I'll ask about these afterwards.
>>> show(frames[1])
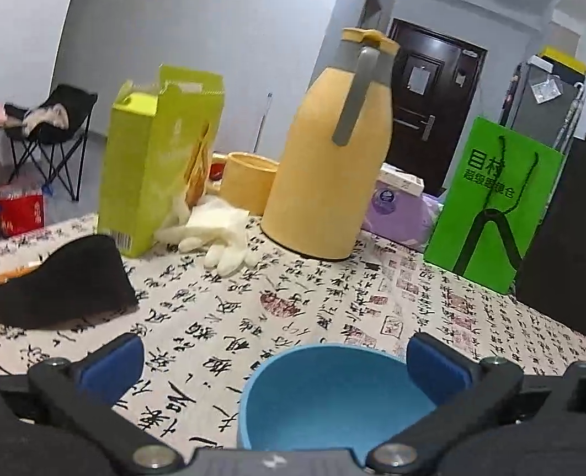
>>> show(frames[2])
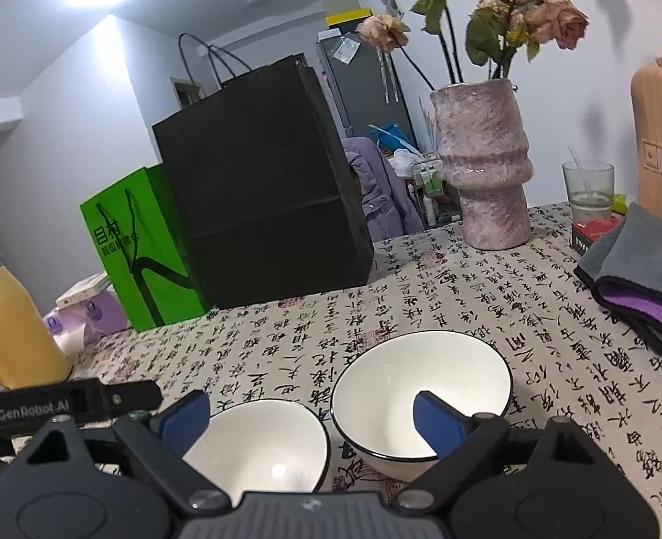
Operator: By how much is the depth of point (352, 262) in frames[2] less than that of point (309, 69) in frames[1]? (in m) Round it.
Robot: 2.28m.
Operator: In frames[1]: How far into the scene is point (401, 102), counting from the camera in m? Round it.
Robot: 4.71m.
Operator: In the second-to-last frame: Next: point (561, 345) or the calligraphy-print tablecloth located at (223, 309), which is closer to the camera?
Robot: The calligraphy-print tablecloth located at (223, 309).
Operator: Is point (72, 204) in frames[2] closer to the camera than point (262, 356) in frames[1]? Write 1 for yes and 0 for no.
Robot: 0
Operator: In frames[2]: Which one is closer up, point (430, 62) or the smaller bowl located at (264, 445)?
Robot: The smaller bowl located at (264, 445).
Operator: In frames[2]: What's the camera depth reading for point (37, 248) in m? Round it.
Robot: 2.81m.
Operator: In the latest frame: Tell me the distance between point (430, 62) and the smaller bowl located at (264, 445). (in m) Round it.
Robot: 1.97m.
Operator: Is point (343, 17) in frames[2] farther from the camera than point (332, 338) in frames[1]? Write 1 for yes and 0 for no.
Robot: 1
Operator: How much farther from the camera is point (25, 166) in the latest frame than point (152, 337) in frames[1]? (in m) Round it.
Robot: 2.18m.
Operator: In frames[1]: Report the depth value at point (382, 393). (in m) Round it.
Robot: 0.26m.
